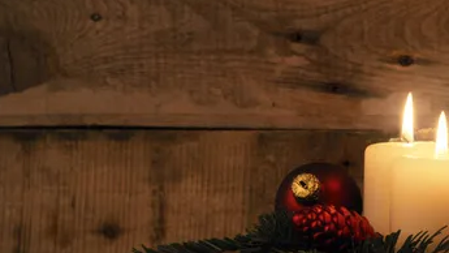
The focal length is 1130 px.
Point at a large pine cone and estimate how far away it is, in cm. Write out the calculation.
Position in the image: (332, 227)
Edge pixels: (292, 221), (374, 232)
Size in pixels = √((374 - 292)² + (232 - 221)²) = 83 px
True size ≈ 5.6 cm
Distance from the camera = focal length × true size / size in pixels = 1130 × 5.6 / 83 = 76.2 cm
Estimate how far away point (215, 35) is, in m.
1.134
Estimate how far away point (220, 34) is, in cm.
113.4
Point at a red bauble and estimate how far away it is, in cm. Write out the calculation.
Position in the image: (318, 188)
Edge pixels: (276, 192), (358, 188)
Size in pixels = √((358 - 276)² + (192 - 188)²) = 82 px
True size ≈ 6.7 cm
Distance from the camera = focal length × true size / size in pixels = 1130 × 6.7 / 82 = 92.3 cm
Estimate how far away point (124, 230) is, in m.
1.134
